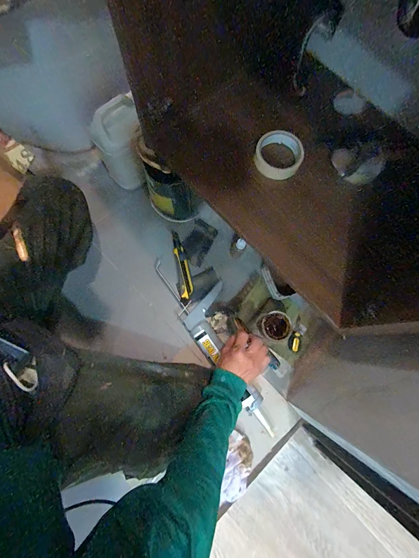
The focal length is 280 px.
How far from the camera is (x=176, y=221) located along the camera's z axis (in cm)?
78.0

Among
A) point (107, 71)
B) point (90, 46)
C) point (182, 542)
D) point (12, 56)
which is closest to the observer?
point (182, 542)

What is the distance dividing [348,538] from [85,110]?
1.192 meters

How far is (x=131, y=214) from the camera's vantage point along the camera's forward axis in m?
0.782

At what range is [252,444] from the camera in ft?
2.228

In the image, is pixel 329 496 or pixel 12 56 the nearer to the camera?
pixel 12 56

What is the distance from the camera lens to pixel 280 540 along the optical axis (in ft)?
2.058

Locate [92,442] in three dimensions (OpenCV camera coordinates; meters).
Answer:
(-0.183, 0.256, 0.432)

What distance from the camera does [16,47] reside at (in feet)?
1.606

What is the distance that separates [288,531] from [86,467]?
51.5cm

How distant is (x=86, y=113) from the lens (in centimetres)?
71.8

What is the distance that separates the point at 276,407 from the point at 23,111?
0.920 m

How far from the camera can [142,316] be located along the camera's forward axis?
0.726 m

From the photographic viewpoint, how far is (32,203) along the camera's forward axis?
19.61 inches

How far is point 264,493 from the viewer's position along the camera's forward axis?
64.8cm

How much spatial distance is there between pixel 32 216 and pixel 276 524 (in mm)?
841

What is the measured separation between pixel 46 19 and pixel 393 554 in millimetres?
1243

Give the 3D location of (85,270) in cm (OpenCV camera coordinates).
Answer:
(-32.6, -2.1, 72.8)

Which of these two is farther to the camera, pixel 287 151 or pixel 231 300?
pixel 231 300

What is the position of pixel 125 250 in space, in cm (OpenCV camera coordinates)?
(-23.0, -7.7, 75.5)

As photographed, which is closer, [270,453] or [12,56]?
[12,56]

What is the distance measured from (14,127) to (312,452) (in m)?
1.046

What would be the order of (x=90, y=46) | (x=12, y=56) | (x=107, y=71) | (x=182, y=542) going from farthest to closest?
(x=107, y=71), (x=90, y=46), (x=12, y=56), (x=182, y=542)
